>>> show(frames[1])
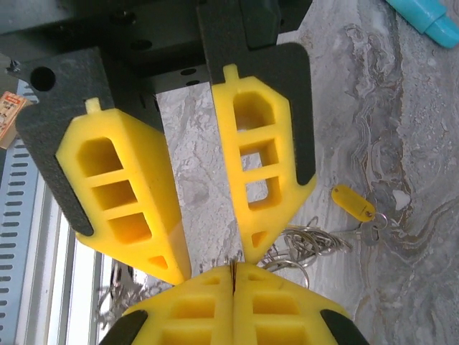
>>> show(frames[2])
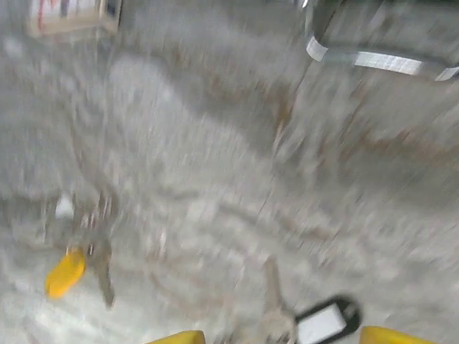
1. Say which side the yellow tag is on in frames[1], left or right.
right
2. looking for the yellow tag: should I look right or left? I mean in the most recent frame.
left
